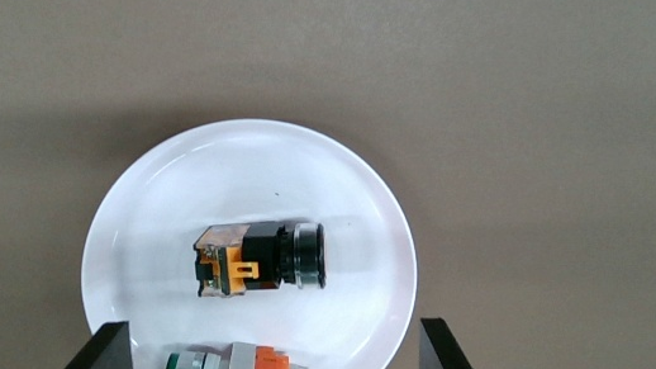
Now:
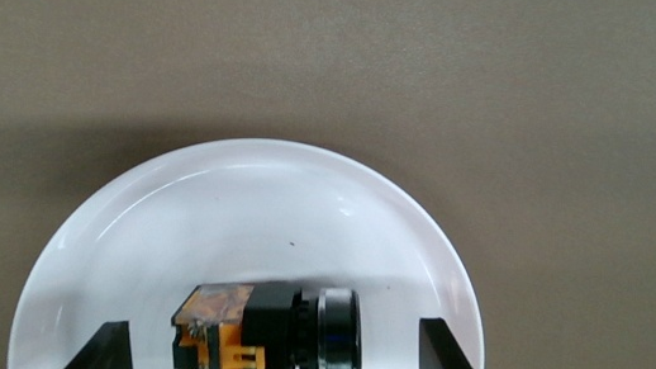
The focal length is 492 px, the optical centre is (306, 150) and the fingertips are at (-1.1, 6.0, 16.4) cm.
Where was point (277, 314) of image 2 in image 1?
[266, 240]
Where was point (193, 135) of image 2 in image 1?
[201, 117]
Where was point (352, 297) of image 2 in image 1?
[318, 228]
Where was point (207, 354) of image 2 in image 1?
[218, 268]
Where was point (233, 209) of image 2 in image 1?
[233, 170]
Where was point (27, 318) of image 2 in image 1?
[91, 252]
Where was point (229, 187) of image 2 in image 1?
[230, 154]
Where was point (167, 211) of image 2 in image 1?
[185, 173]
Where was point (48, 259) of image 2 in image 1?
[104, 209]
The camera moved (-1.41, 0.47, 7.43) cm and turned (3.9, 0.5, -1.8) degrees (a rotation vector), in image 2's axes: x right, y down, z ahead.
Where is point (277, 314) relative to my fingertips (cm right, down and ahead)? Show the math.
Same point in image 1: (266, 240)
Lens distortion: small
With the camera's turn undone = (266, 240) rotated by (-3.9, -0.5, 1.8) degrees = (258, 274)
Shift in y = 274 - 314 = -40 px
Pixels from centre = 274 - 150 = 124 px
Depth = (focal length · move down - pixels from centre · move ahead) / shift = (492 · 0.47 - 124 · 7.43) / (-40) = (231.24 - 921.32) / (-40) = -690.08 / (-40) = 17.3 cm
Right of the camera = (x - centre x) · depth / focal length = (277 - 306) · 17.3 / 492 = -1.0 cm
Down from the camera = (y - centre y) · depth / focal length = (314 - 150) · 17.3 / 492 = 5.8 cm
From the fingertips = (right, down, depth) - fingertips = (-1.0, 5.8, 17.3) - (-1.1, 6.0, 16.4) = (0.1, -0.2, 0.9) cm
Between the fingers? maybe
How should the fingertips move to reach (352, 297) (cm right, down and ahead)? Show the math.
Same point in image 1: (318, 228)
Lens distortion: small
With the camera's turn undone = (318, 228) rotated by (-3.9, -0.5, 1.8) degrees = (311, 263)
Shift in x = 311 - 352 = -41 px
Pixels from centre = 311 - 306 = 5 px
Depth = (focal length · move right - pixels from centre · move ahead) / shift = (492 · (-1.41) - 5 · 7.43) / (-41) = (-693.72 - 37.15) / (-41) = -730.87 / (-41) = 17.8 cm
Right of the camera = (x - centre x) · depth / focal length = (352 - 306) · 17.8 / 492 = 1.7 cm
Down from the camera = (y - centre y) · depth / focal length = (297 - 150) · 17.8 / 492 = 5.3 cm
From the fingertips = (right, down, depth) - fingertips = (1.7, 5.3, 17.8) - (-1.1, 6.0, 16.4) = (2.8, -0.7, 1.4) cm
Between the fingers? maybe
